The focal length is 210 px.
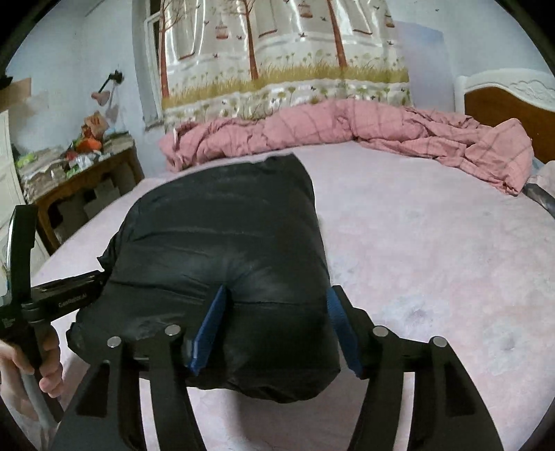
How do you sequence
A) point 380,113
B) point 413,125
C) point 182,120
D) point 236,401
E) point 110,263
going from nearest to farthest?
point 236,401 < point 110,263 < point 413,125 < point 380,113 < point 182,120

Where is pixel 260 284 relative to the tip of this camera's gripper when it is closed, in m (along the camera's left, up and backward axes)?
(0.009, 0.010, 0.016)

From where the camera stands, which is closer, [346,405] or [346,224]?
[346,405]

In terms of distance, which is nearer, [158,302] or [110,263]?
[158,302]

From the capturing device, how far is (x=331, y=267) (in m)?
0.252

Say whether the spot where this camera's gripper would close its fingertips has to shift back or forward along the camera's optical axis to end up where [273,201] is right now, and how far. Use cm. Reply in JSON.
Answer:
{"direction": "forward", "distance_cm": 3.3}

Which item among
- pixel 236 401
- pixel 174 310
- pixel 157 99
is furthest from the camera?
pixel 157 99

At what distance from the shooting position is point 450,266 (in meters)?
0.203

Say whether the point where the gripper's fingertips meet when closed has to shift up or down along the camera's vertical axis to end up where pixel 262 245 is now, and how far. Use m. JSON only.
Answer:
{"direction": "up", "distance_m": 0.030}

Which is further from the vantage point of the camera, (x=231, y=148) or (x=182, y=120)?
(x=182, y=120)

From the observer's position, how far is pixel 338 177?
50.6 cm

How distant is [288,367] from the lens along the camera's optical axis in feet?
0.270

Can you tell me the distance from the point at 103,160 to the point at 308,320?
1.528m

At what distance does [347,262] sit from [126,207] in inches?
29.05

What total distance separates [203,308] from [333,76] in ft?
4.005

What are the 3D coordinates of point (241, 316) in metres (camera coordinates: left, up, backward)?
(0.017, -0.041, -0.100)

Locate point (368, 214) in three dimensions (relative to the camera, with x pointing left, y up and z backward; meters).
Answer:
(-0.158, 0.034, -0.343)

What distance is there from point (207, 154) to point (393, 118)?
2.683ft

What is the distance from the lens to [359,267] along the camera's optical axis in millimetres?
243

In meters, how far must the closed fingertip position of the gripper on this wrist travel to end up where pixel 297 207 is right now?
0.069

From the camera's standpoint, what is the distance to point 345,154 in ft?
2.253

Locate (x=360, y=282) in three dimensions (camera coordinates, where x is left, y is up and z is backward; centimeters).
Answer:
(-9.5, -5.3, -22.3)

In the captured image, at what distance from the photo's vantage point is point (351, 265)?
0.249 metres

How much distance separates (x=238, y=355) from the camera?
8.3cm

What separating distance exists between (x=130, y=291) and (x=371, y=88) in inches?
51.14

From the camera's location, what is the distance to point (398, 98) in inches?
34.96

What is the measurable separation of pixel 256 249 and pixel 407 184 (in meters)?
0.456
